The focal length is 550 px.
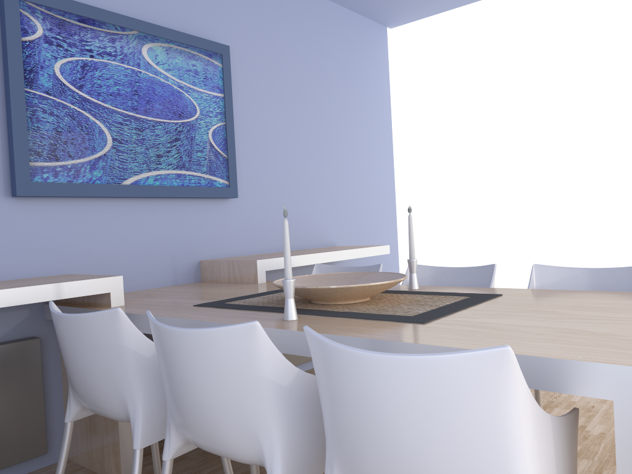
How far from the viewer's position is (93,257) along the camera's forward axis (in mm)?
2627

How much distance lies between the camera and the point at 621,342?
1158mm

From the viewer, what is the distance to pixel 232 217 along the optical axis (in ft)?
10.9

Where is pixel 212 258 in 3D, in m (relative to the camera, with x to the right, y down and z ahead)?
(-0.60, 0.12, 3.19)

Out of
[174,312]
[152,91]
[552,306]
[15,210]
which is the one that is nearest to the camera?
[552,306]

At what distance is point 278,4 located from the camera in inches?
145

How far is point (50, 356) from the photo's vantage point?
96.7 inches

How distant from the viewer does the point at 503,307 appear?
5.56 ft

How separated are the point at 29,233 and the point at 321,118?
7.37ft

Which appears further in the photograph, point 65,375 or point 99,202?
point 99,202

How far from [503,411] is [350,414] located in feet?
0.95

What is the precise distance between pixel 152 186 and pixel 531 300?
191cm

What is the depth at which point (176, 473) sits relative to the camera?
2283 mm

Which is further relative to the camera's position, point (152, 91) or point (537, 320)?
point (152, 91)

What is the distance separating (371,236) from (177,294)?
2237 mm

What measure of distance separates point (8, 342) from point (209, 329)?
1.46 m

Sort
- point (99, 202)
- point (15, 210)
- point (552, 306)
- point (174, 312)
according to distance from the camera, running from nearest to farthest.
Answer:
point (552, 306) → point (174, 312) → point (15, 210) → point (99, 202)

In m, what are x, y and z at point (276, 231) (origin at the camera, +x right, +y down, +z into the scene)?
(-0.26, -0.03, 3.62)

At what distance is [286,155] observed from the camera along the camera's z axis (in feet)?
12.2

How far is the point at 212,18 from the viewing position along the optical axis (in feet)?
10.6

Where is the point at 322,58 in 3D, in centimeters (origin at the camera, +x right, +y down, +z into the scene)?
(5, -132, 405)

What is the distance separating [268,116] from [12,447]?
7.64 feet

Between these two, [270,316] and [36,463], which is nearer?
[270,316]
